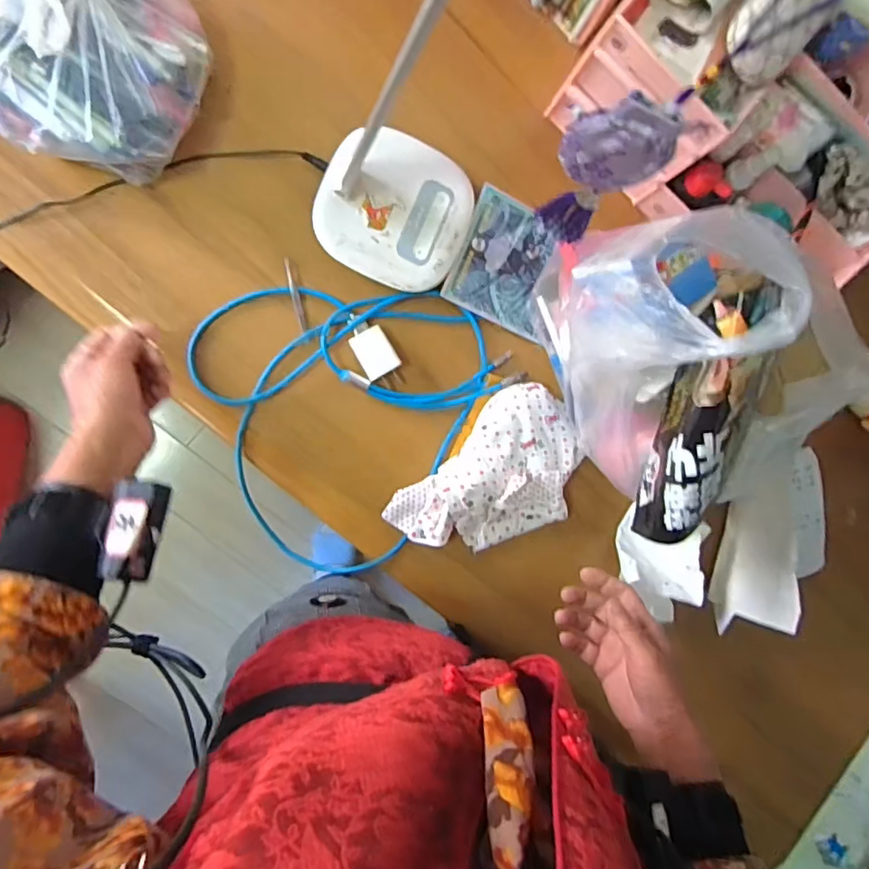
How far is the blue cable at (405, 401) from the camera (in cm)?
61.1
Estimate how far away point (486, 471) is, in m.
0.588
